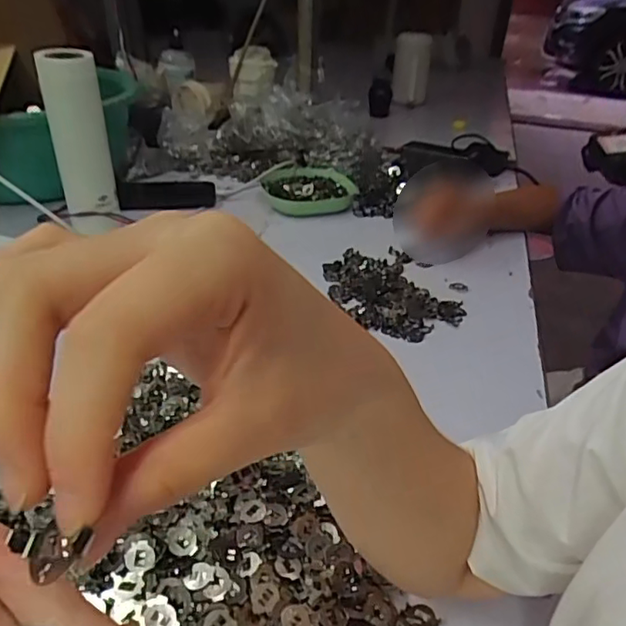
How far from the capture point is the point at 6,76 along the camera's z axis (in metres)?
0.856

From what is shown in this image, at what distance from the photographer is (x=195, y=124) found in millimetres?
1103

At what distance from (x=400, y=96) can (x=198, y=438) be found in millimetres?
1510

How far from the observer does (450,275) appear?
72.6cm

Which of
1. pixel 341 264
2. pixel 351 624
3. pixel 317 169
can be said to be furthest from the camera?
pixel 317 169

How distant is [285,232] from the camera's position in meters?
0.848

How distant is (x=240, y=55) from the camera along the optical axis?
1.150 m

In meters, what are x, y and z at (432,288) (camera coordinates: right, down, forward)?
(0.147, -0.029, 0.703)

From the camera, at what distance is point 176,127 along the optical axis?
1079 millimetres

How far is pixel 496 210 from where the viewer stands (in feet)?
2.677

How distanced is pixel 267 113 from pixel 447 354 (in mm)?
633

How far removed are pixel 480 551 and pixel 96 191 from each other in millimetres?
670

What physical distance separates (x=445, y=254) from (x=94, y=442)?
0.700 meters

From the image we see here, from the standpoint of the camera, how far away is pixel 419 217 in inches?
30.11

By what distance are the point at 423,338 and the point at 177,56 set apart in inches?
36.76

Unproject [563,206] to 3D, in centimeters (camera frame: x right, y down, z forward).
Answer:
(37.4, -15.7, 85.9)

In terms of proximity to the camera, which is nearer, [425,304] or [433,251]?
[425,304]

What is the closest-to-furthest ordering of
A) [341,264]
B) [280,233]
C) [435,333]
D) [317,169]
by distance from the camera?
[435,333] < [341,264] < [280,233] < [317,169]

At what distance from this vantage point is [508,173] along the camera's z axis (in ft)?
3.675

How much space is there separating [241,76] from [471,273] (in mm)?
703

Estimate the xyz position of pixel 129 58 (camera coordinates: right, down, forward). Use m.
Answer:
(-0.360, -0.498, 1.186)

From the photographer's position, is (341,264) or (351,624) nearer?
(351,624)

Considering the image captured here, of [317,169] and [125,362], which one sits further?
[317,169]
